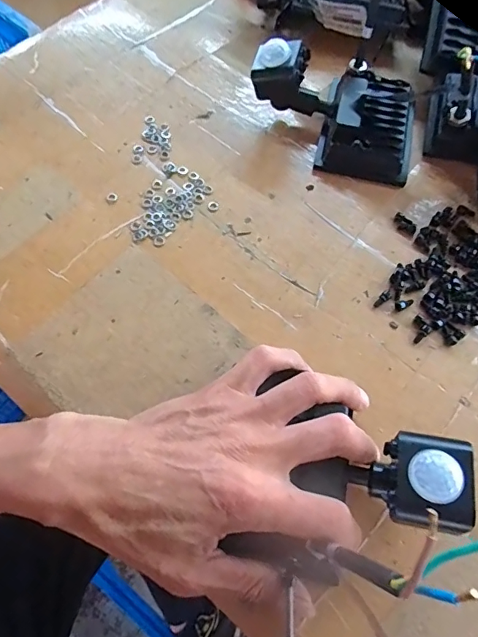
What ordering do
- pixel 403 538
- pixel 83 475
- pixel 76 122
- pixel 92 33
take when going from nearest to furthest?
1. pixel 83 475
2. pixel 403 538
3. pixel 76 122
4. pixel 92 33

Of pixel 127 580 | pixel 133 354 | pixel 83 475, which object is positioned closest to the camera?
pixel 83 475

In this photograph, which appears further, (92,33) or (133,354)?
(92,33)

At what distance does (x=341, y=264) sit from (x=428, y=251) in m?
0.066

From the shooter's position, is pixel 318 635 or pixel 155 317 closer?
pixel 318 635

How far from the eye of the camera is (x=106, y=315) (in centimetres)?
30.2

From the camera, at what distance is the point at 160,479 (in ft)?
0.680

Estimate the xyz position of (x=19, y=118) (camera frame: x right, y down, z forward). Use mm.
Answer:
(-185, -169, 382)

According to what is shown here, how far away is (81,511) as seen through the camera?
0.208 m

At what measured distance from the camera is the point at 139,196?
13.78 inches

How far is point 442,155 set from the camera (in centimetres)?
37.6

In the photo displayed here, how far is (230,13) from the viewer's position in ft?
1.509

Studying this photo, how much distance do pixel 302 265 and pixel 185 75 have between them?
0.223m

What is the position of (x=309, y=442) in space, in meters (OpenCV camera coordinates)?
(0.033, 0.059, 0.216)

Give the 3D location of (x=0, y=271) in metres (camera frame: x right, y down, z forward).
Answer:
(-0.165, -0.032, 0.314)

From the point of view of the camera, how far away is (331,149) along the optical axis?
359 mm

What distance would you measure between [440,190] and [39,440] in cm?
33.5

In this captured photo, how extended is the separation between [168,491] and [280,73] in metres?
0.304

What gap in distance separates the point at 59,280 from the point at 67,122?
158 millimetres

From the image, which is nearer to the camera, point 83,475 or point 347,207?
point 83,475

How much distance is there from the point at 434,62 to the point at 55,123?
325mm

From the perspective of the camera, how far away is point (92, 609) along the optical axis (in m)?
0.888

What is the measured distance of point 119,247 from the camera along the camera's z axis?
0.327m
